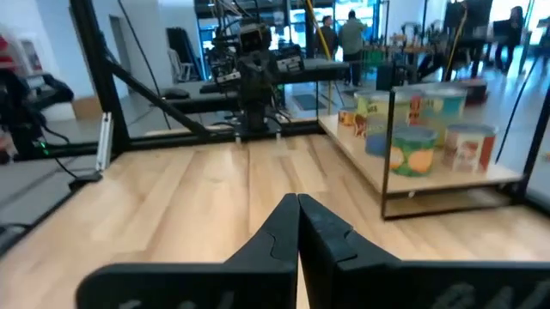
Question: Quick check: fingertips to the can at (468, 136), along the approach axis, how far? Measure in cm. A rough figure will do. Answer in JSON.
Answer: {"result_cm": 28}

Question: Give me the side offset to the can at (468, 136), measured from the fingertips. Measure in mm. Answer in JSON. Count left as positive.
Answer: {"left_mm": -264}

